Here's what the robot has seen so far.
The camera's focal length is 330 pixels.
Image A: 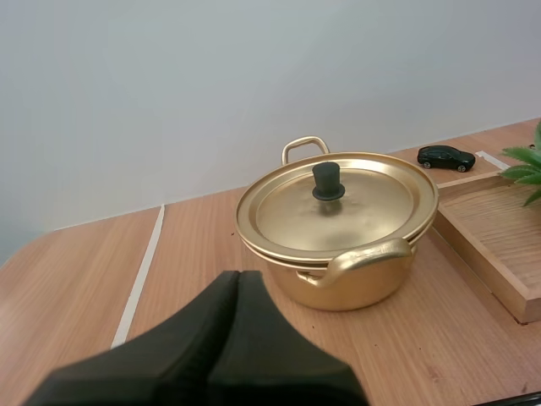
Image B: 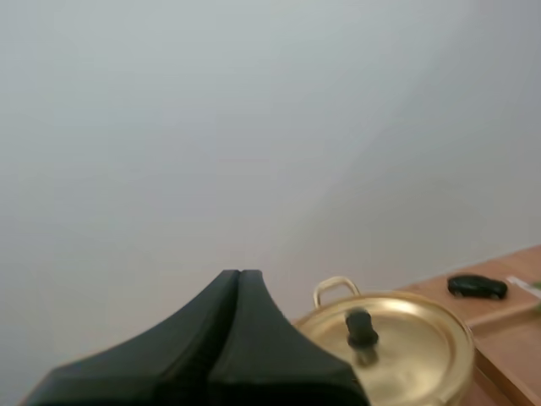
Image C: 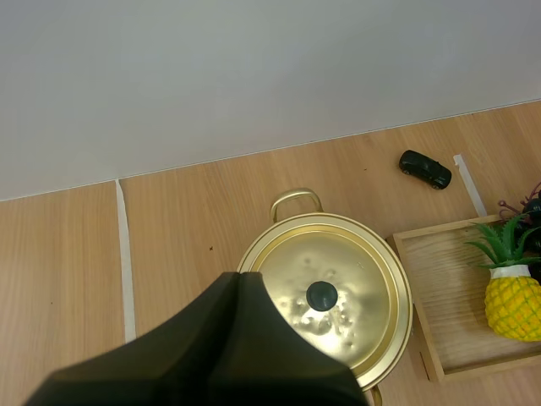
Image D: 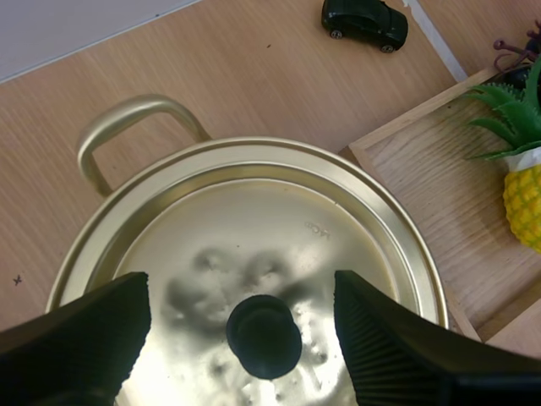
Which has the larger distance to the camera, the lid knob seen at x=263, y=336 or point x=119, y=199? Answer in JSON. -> {"value": "point x=119, y=199"}
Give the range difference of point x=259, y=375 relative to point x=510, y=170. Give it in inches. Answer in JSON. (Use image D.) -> {"value_in": -4.2}
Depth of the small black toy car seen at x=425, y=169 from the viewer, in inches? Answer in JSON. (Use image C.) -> {"value_in": 16.3}
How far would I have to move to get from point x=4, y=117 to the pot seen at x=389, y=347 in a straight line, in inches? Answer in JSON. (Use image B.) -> {"value_in": 21.0}
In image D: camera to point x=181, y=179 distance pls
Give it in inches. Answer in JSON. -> {"value_in": 5.8}
